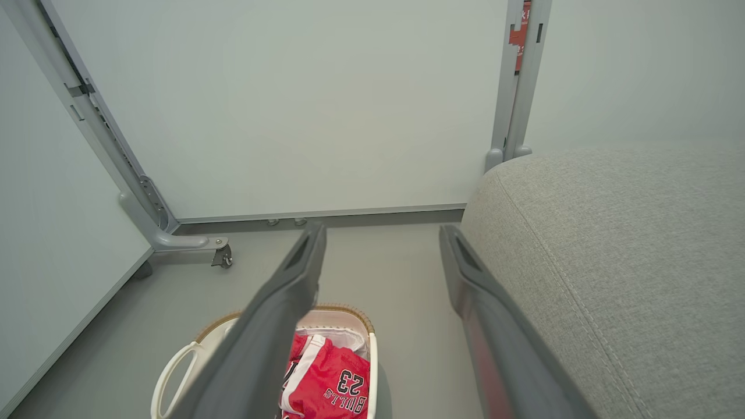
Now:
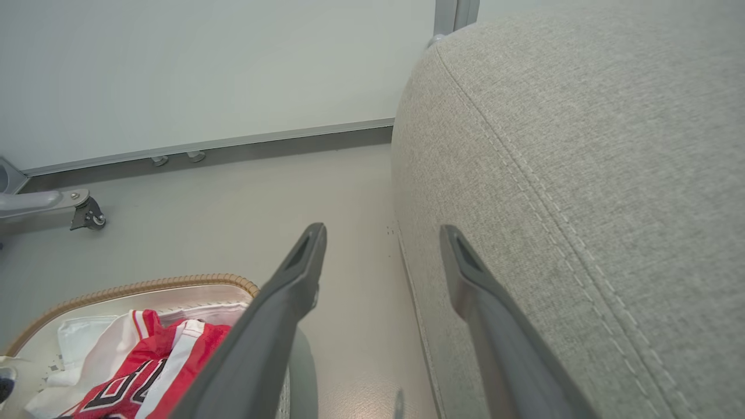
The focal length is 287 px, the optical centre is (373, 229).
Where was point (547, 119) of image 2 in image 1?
[559, 224]
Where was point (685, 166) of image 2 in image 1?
[624, 253]
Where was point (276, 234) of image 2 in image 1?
[361, 285]
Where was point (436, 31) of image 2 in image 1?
[493, 146]
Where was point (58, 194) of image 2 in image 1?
[206, 239]
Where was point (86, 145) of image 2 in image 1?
[230, 207]
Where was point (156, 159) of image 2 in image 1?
[271, 221]
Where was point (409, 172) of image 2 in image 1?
[477, 246]
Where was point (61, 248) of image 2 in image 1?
[198, 279]
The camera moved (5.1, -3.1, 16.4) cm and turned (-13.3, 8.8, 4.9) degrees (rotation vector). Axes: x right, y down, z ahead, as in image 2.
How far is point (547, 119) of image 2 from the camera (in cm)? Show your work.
Same point in image 1: (559, 224)
Lens distortion: small
Corrected for the turn = (559, 224) rotated by (13.3, -8.8, -4.9) degrees = (503, 145)
Shift in x = 503 - 547 = -44 px
Pixels from centre = 503 - 373 = 130 px
Depth = (focal length × move right - pixels from centre × move ahead) / shift = (287 × 5.1 - 130 × 16.4) / (-44) = (1463.7 - 2132) / (-44) = -668.3 / (-44) = 15.2 cm
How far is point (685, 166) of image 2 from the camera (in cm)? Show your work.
Same point in image 1: (624, 253)
Lens distortion: too large to triangulate
Depth by eye ≈ 11.6 cm
